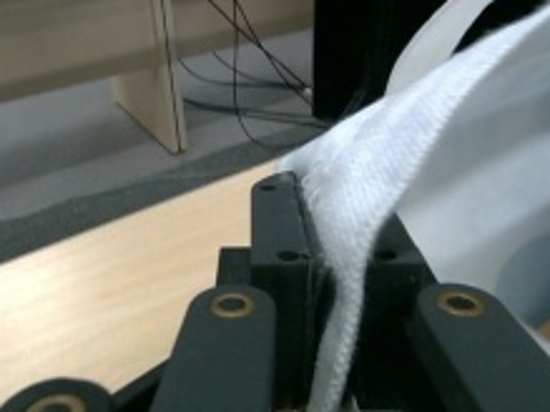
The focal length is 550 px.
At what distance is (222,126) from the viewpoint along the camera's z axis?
7.011ft

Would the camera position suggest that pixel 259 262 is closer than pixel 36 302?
Yes

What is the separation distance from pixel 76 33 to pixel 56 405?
1.727 metres

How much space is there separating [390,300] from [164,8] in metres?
1.750

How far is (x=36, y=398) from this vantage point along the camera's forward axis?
0.195ft

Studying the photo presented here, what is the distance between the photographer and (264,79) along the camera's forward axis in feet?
7.640

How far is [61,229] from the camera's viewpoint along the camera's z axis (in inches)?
61.70

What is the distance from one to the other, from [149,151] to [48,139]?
1.300 ft

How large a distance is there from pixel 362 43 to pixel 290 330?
1605 millimetres

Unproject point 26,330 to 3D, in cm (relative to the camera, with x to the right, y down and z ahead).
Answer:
(-16.9, 8.4, 36.9)

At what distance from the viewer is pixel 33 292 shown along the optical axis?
399 mm

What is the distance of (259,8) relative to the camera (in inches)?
74.69

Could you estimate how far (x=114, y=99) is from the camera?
226.9cm

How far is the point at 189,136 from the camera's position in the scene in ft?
6.772

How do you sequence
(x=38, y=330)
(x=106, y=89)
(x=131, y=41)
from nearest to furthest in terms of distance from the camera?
(x=38, y=330) → (x=131, y=41) → (x=106, y=89)

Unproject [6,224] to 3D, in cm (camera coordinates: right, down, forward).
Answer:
(-78.8, 5.4, 158.0)

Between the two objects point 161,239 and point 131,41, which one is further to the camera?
point 131,41
